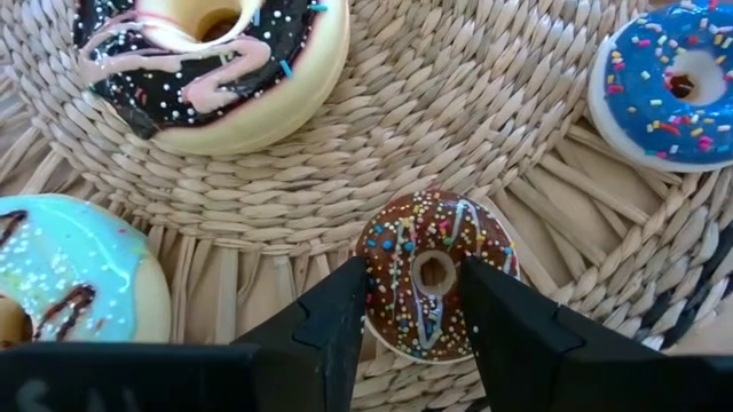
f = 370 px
Operator: Picture this frame reflected across its horizontal center line. On which side of the blue donut at (x=670, y=108), left or right, does the brown sprinkled donut at (x=433, y=228) land?
Robot: left
Operator: If this photo were rotated 180 degrees, which would then sit nearer the top edge, the blue donut at (x=670, y=108) or the brown sprinkled donut at (x=433, y=228)?
Robot: the brown sprinkled donut
Operator: To line up the gripper with the blue donut at (x=670, y=108), which way, right or left, should the gripper be moved in the camera's view?
Robot: right
